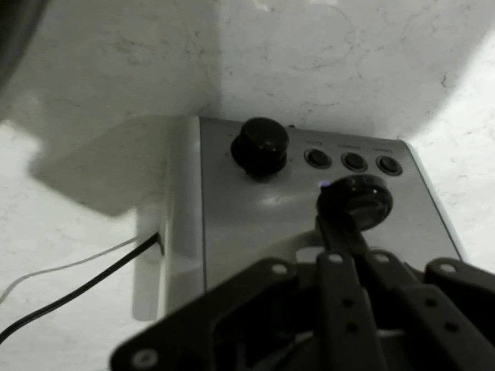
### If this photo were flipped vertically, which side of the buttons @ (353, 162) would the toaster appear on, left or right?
left

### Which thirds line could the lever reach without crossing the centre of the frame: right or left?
right

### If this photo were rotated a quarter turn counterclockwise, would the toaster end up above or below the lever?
below

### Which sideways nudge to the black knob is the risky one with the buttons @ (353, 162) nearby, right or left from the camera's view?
right

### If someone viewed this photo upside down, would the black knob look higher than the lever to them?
no

